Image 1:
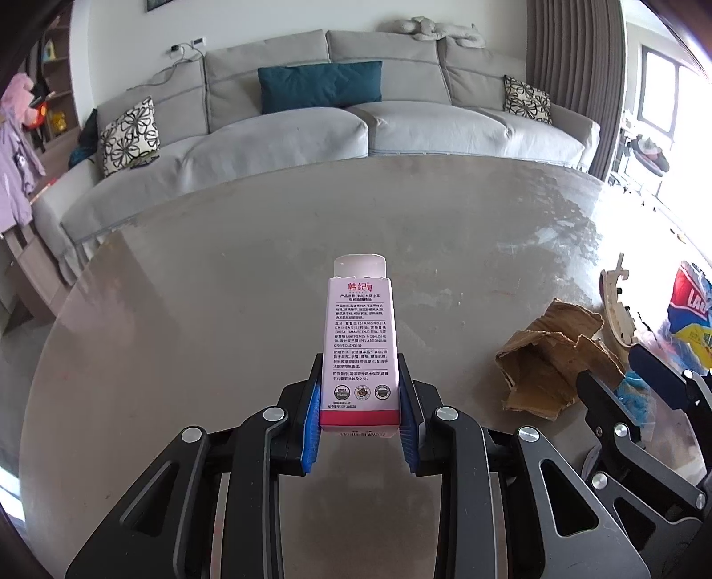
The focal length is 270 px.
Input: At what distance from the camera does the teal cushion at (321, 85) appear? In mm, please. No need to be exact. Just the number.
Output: 1055
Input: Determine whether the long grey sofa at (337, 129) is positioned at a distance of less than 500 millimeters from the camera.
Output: no
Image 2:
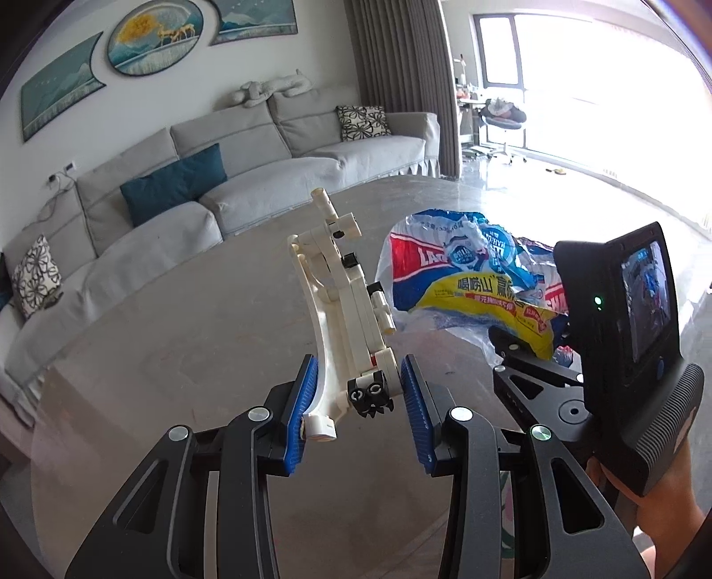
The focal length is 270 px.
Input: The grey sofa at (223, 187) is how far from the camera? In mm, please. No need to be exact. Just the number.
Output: 1251
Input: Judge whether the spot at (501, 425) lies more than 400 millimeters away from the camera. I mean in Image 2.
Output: no
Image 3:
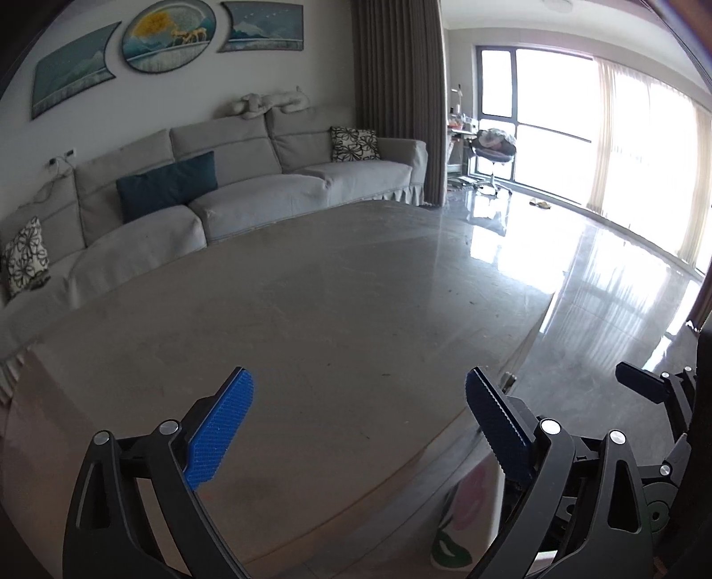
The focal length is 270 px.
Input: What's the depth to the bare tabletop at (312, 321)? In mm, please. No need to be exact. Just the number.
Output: 391
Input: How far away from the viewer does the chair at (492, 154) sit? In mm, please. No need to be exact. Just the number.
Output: 2583
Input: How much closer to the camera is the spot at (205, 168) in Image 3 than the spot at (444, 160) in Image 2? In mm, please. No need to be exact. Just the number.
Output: 624
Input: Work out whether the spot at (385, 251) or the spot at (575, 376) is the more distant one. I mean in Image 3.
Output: spot at (575, 376)
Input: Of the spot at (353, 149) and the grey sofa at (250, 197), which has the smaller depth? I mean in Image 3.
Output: grey sofa at (250, 197)
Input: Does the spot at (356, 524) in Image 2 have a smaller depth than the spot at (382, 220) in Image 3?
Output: yes
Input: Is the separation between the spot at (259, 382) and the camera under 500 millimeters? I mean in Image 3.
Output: yes
